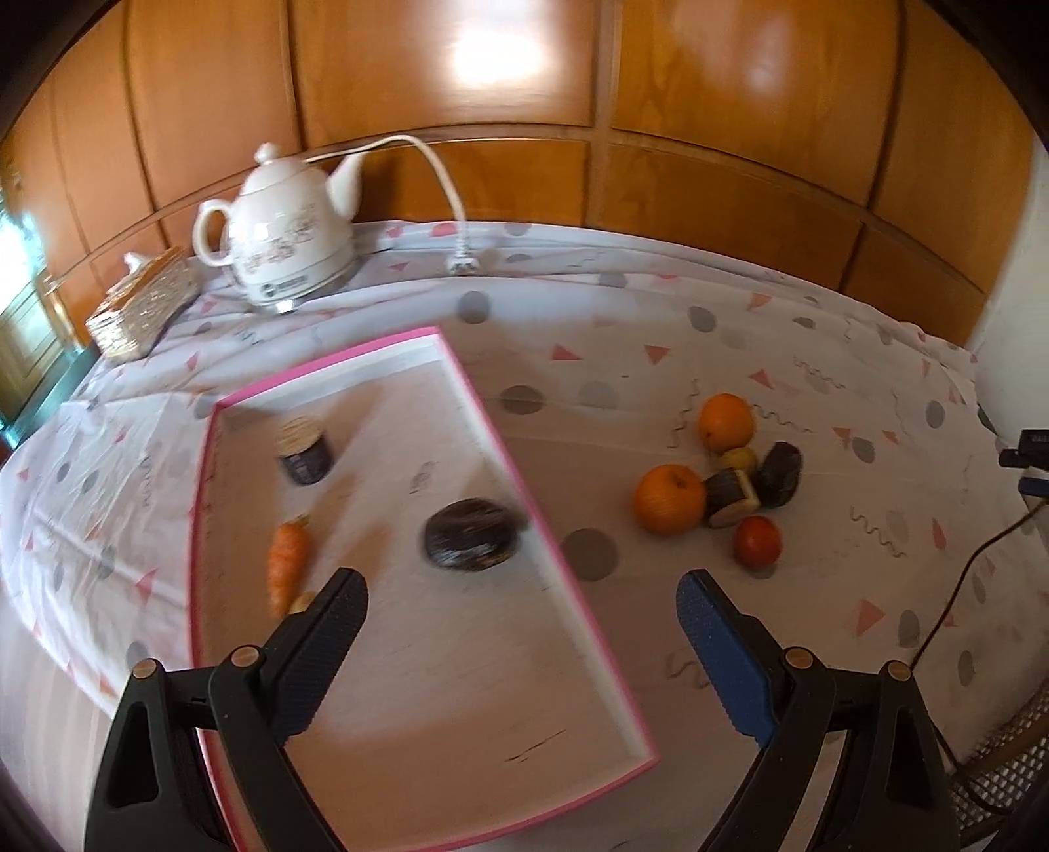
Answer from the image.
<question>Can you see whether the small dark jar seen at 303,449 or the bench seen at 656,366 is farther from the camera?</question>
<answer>bench</answer>
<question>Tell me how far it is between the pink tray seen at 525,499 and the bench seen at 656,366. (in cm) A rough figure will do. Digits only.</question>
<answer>19</answer>
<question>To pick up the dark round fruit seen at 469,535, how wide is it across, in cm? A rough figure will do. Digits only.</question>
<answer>5</answer>
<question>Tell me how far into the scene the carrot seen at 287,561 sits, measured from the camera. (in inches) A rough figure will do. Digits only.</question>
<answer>7</answer>
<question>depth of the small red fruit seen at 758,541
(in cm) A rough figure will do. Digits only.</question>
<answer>19</answer>
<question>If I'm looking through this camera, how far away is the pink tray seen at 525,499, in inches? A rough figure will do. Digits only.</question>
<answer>8</answer>
